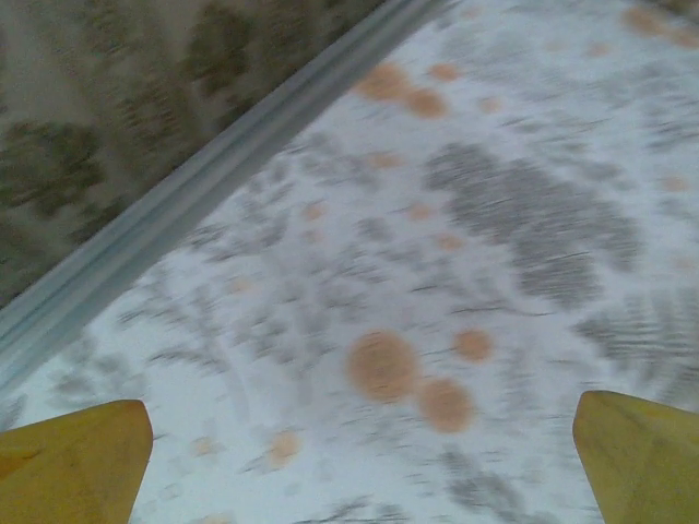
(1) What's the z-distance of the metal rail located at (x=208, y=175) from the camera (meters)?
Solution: 0.301 m or so.
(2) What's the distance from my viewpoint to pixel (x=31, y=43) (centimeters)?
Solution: 20.7 cm, roughly.
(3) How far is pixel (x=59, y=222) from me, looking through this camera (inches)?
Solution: Pixel (x=59, y=222) sits about 11.0 in away.
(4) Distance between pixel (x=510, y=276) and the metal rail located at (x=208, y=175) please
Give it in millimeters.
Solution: About 217 mm apart.
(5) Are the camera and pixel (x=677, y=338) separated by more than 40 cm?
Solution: no
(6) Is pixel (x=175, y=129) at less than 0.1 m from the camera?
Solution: no
